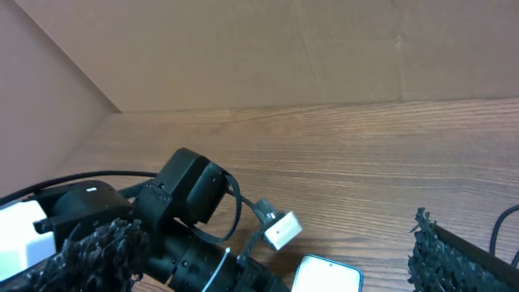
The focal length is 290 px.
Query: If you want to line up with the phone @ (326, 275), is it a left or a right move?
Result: right
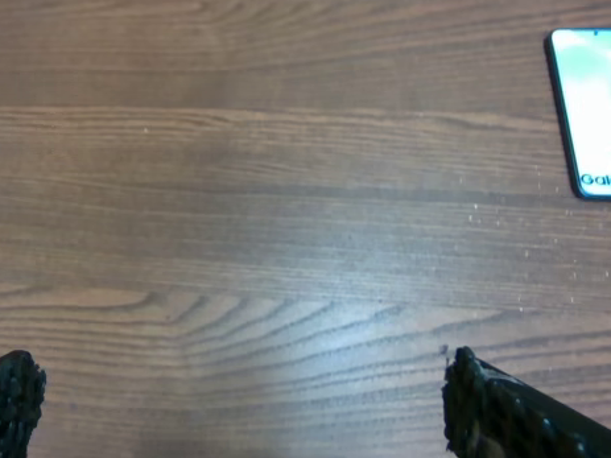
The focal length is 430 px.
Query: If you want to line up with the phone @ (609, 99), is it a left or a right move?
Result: right
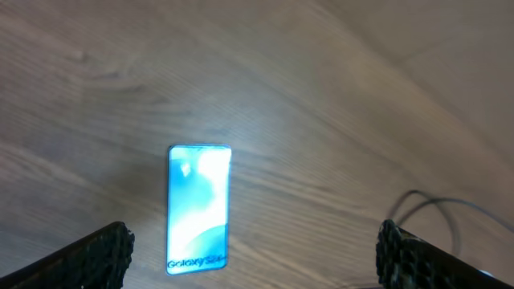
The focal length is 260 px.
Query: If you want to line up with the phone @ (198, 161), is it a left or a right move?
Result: left
